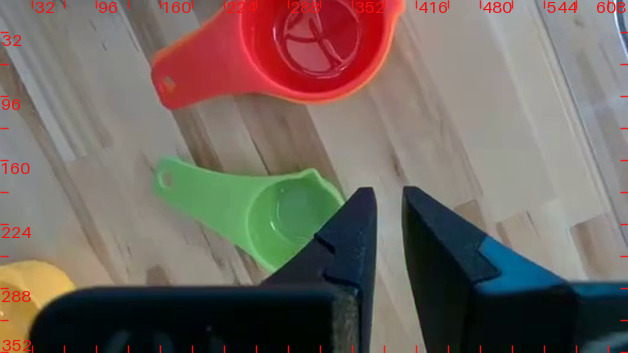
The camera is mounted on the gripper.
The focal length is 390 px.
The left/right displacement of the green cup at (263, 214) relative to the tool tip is 70 mm left.
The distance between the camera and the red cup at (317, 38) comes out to 253 mm.
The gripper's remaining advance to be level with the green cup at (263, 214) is 126 mm.
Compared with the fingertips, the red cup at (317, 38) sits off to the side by 34 mm left.
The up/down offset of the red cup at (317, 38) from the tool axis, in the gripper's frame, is 26 mm up.
